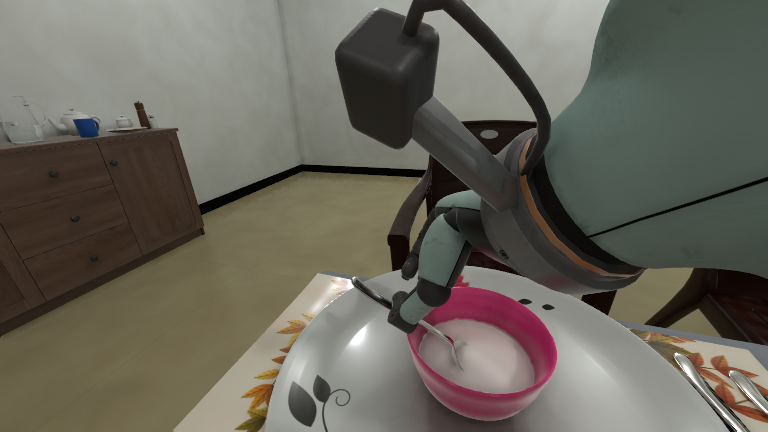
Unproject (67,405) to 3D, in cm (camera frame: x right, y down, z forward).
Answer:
(-110.3, 66.1, 101.7)

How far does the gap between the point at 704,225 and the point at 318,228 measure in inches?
91.34

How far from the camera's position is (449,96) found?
3.137m

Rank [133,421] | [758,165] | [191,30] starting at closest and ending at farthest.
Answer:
[758,165] → [133,421] → [191,30]

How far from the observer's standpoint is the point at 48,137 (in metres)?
1.660

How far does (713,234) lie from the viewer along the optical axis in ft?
0.198

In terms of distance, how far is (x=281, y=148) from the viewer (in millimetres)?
3632

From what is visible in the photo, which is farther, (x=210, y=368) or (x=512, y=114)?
(x=512, y=114)

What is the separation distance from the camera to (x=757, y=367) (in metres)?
0.244

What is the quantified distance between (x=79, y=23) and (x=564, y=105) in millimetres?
3763

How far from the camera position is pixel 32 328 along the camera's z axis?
4.514 feet

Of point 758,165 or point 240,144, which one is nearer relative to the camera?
point 758,165

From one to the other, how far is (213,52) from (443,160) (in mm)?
3322

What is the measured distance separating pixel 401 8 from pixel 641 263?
3.590 meters

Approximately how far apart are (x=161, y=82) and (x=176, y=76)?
14.6 cm

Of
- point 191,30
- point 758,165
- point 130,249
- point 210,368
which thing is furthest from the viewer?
point 191,30

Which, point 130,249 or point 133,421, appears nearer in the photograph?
point 133,421

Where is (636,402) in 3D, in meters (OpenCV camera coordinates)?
(0.187, 0.138, 0.216)

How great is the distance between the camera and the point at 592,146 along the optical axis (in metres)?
0.072

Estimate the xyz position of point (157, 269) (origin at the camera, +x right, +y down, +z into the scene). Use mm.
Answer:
(-1416, 334, 1823)

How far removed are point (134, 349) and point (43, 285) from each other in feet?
2.227

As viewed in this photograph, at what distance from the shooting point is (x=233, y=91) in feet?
9.429

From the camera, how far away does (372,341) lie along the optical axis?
0.910 feet
